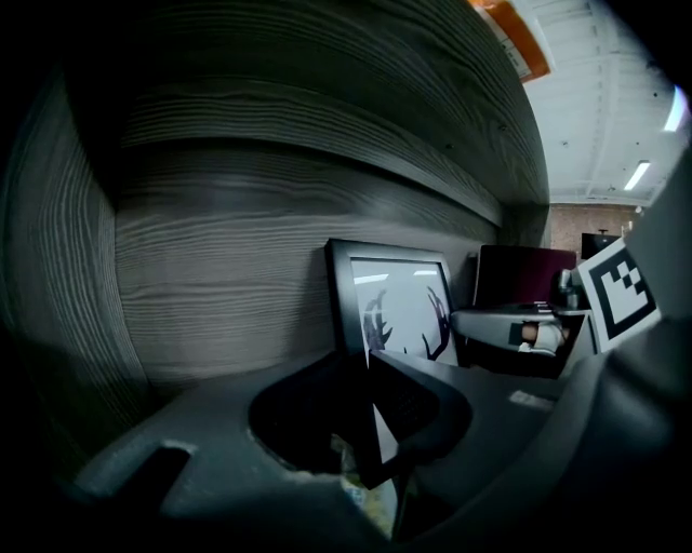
Are the camera and point column 376, row 253 separated by more than 2 inches? Reply YES or NO. Answer: YES
the depth at point column 321, row 317? No need to be exact. Don't use digits. Answer: Five inches
Point column 366, row 231 and the wooden back wall seen at column 239, row 259: which is further from the camera? Write "none" for anything that's not in the picture. Answer: Point column 366, row 231
